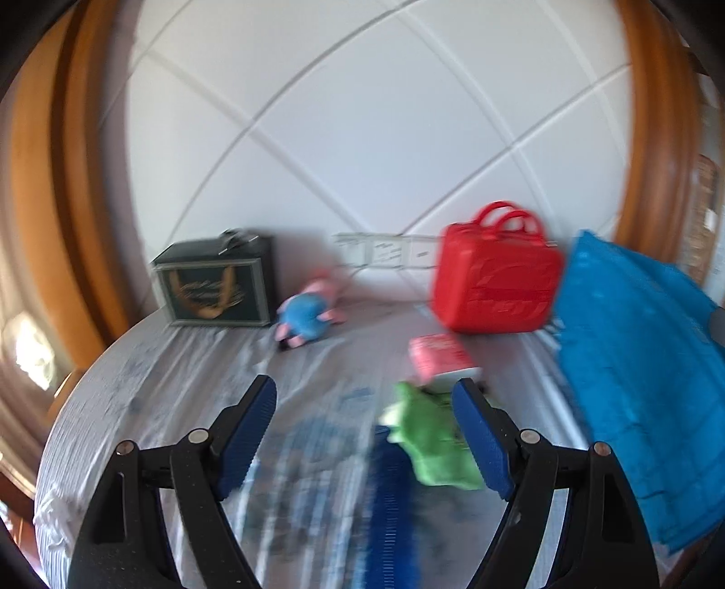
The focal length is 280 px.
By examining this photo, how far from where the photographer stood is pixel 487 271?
504 mm

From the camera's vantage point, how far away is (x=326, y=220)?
60.4 centimetres

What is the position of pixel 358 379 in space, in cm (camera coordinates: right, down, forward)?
(-0.6, 13.4, 49.5)

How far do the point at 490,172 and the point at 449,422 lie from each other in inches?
21.61

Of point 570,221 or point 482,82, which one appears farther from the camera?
point 570,221

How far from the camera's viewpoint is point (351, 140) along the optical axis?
51.2 centimetres

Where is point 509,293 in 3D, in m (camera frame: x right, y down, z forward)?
(0.314, -0.026, 0.532)

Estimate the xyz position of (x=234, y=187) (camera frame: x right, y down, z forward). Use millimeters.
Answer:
(-285, -266, 541)

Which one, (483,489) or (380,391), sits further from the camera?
(380,391)

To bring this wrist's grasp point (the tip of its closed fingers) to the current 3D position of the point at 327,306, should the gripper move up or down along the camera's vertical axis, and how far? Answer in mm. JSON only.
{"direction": "up", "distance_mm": 34}

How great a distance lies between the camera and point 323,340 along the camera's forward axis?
1.907ft

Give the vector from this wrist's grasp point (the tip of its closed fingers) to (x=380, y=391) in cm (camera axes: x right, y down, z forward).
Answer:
(3.4, 11.5, 34.3)

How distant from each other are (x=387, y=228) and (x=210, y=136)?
0.468m

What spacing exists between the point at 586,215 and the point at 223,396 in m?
1.033

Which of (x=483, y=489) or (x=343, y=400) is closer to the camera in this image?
(x=483, y=489)

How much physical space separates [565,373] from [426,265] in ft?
1.393

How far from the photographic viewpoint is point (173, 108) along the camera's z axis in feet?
1.343

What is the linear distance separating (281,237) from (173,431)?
1.542 feet

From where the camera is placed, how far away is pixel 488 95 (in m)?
0.451

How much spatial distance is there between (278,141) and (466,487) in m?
0.708

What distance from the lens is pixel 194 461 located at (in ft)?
0.198

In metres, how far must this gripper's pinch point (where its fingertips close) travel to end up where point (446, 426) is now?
0.281

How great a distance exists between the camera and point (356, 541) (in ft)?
0.836

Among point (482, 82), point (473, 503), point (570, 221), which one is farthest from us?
point (570, 221)

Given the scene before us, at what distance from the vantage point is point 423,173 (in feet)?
1.827

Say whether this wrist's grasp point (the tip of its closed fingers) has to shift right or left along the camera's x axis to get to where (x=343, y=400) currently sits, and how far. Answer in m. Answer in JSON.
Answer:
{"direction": "left", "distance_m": 0.030}

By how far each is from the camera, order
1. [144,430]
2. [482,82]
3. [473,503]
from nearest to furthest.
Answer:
[473,503]
[144,430]
[482,82]
